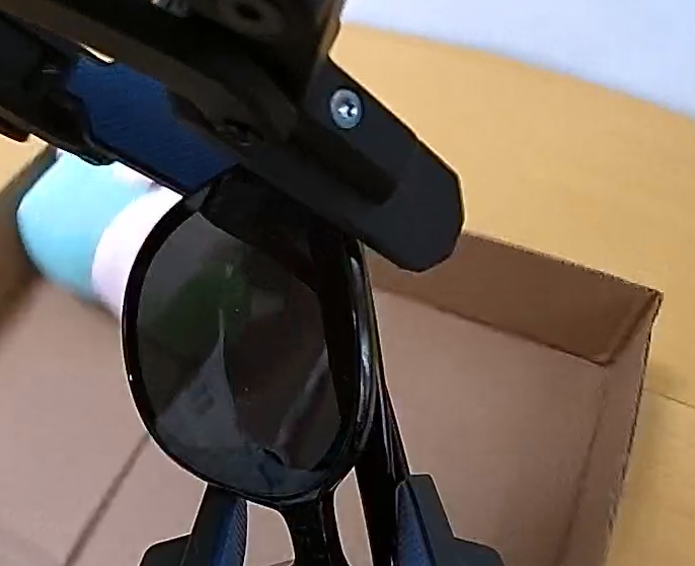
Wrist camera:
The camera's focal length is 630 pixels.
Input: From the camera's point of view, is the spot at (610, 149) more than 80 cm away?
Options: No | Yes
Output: No
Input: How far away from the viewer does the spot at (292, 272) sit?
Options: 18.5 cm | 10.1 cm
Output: 10.1 cm
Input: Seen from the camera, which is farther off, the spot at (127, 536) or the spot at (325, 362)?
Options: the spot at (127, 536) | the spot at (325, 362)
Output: the spot at (127, 536)
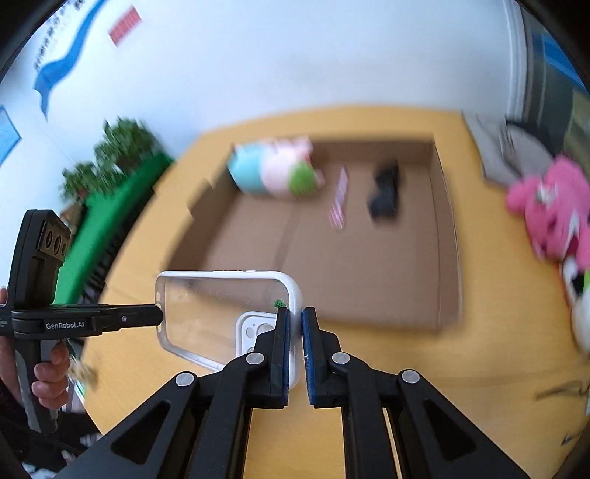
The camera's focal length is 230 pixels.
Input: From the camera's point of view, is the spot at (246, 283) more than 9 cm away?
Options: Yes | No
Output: Yes
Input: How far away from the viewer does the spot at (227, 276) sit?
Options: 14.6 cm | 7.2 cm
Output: 14.6 cm
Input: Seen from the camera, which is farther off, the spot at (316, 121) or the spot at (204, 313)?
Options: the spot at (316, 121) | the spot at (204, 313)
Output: the spot at (316, 121)
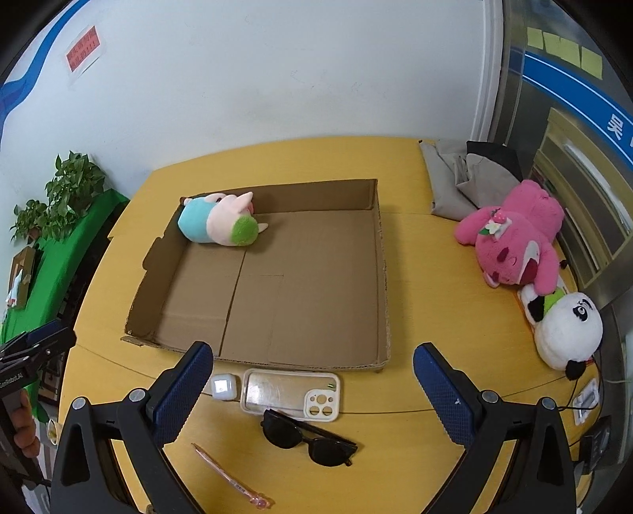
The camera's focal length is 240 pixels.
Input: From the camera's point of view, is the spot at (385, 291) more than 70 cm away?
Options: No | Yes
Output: No
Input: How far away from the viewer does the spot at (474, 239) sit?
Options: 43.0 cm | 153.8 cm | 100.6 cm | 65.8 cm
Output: 43.0 cm
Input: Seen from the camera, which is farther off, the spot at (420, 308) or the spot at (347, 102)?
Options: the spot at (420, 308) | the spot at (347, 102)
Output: the spot at (347, 102)
